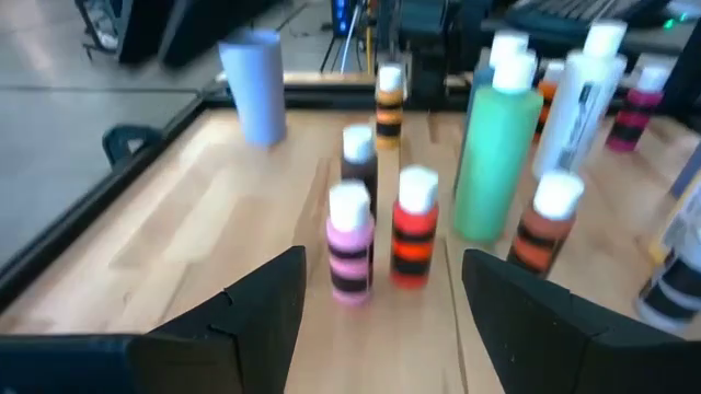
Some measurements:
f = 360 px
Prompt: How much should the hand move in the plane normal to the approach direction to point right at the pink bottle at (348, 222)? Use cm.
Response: left: 1.4; down: 3.7

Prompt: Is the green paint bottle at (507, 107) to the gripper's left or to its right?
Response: right

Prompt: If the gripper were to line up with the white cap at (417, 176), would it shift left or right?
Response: right

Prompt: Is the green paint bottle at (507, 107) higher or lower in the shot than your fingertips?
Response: higher

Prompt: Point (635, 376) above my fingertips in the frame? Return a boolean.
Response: false

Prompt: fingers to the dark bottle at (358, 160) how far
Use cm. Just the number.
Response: 20.0

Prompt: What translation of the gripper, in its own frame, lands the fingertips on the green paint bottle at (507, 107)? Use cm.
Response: right: 9.8; up: 3.2; forward: 16.1

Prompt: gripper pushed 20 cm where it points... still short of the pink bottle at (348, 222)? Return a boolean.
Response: false

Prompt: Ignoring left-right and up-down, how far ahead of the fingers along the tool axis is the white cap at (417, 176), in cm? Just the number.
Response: 14.1

